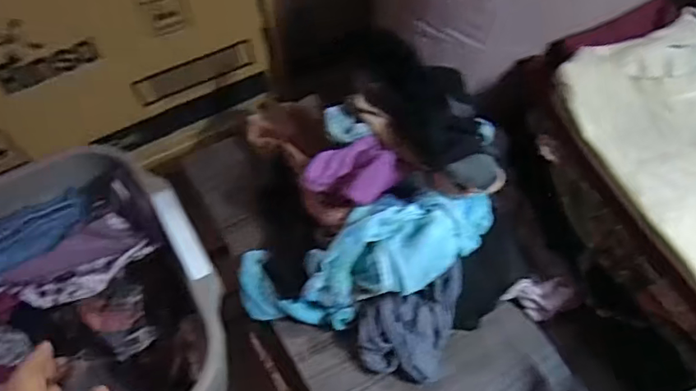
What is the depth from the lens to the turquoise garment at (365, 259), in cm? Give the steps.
Edges: (245, 309), (492, 209)
True size across the line of sight ≈ 27.0 cm
Size in the image = sqrt((492 - 245)^2 + (309 - 209)^2) = 266 px
Focal length ≈ 540 px
Depth = focal length * true size / size in the image = 540 * 27.0 / 266 = 54.8 cm
